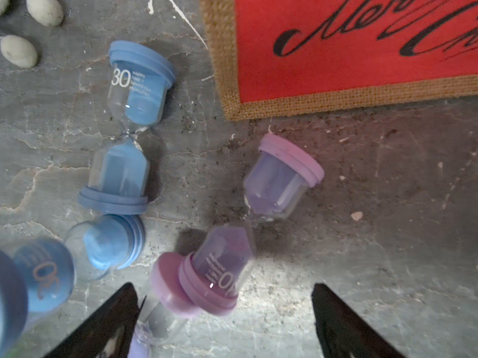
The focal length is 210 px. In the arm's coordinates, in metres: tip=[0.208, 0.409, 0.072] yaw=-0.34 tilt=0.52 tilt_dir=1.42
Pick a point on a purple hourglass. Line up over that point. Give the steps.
Purple hourglass: at (249, 226)
Spot straight below the gripper: (235, 266)
Error right in the image ~ 0.008 m
Error up in the image ~ 0.018 m
Image right, in the arm's axes = (cos(yaw), sin(yaw)) = (cos(-0.34), sin(-0.34)) = (0.943, -0.333)
Image up, in the arm's axes = (-sin(yaw), cos(yaw)) = (0.333, 0.943)
Move = error right * image right + error up * image up = 0.008 * (0.943, -0.333) + 0.018 * (0.333, 0.943) = (0.014, 0.014) m
Target = tip + move = (0.208, 0.409) + (0.014, 0.014) = (0.222, 0.423) m
Distance to move = sqrt(0.014**2 + 0.014**2) = 0.01980 m
Lined up to begin with (within 0.02 m)? 0.01980 < 0.02, so yes
